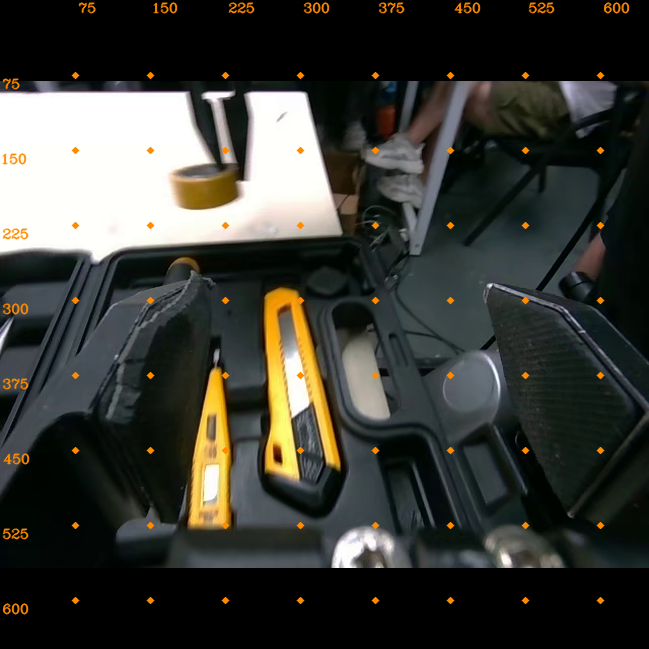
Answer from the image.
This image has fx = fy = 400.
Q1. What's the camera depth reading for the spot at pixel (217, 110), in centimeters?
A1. 25.2

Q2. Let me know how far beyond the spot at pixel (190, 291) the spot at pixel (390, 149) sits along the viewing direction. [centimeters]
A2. 132.8

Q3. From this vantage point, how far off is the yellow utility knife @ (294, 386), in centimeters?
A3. 21.9

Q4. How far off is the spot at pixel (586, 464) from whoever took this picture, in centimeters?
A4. 6.6

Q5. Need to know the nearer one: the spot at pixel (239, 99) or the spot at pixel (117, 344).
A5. spot at pixel (117, 344)

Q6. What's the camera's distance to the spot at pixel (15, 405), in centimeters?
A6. 20.0

